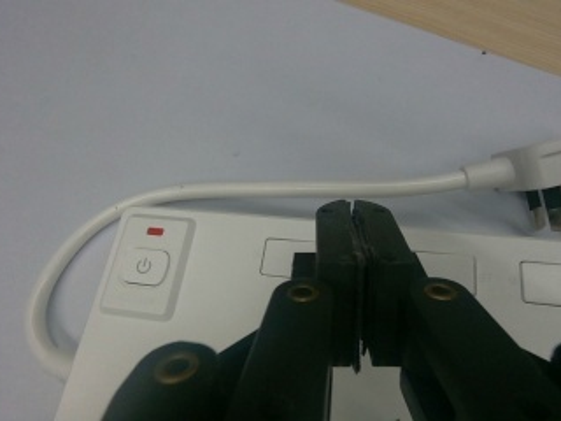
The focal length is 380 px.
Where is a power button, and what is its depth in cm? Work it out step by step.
Location: (146, 260)
Edges: (143, 285), (147, 250)
Span in the image = √((147 − 143)² + (285 − 250)²) = 35 px
Actual span ≈ 1.3 cm
Distance = focal length × actual span ÷ span in the image = 380 × 1.3 ÷ 35 = 14.1 cm
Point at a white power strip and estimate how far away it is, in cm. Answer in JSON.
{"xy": [200, 264], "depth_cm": 14.0}
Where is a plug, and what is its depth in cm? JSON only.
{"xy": [546, 169], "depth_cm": 12.9}
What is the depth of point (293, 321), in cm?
6.3
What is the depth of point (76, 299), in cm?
16.7
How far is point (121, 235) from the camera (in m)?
0.149
